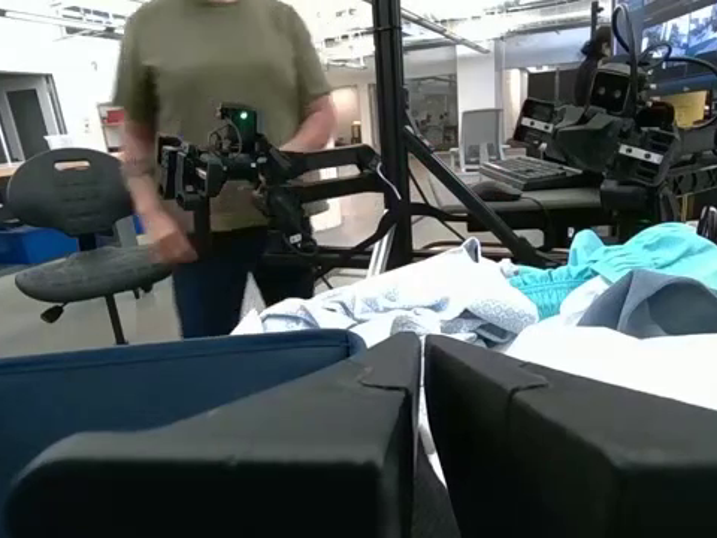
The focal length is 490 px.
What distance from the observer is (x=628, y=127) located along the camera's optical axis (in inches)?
20.89

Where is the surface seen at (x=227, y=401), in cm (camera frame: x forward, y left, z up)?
(30.2, 8.1, -8.2)

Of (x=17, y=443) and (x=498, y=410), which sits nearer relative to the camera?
(x=498, y=410)

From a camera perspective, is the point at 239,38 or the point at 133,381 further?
the point at 239,38

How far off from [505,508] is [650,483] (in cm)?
3.0

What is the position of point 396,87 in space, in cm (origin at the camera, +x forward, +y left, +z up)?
(75.8, -6.0, 28.5)

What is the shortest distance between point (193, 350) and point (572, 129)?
0.441m

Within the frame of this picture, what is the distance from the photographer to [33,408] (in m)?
0.303

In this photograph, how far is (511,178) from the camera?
121.4 cm

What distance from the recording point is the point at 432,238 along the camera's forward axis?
876 mm

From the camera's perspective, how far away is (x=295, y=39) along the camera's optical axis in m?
1.033

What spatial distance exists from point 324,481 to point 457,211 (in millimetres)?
813

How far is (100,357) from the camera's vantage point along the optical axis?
0.301 m

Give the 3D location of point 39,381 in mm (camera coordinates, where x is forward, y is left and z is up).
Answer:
(300, 195, -69)

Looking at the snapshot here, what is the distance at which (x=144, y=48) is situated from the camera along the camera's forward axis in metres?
0.968

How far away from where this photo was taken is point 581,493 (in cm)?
4.3

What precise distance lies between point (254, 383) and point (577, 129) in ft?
1.405

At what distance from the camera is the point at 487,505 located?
0.067m

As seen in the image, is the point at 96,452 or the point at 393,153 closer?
the point at 96,452

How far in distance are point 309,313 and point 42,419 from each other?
216 millimetres

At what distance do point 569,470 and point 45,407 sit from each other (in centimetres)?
34.1

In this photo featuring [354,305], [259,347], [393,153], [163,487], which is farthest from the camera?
[393,153]

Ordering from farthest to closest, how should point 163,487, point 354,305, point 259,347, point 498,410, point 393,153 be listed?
point 393,153 → point 354,305 → point 259,347 → point 498,410 → point 163,487
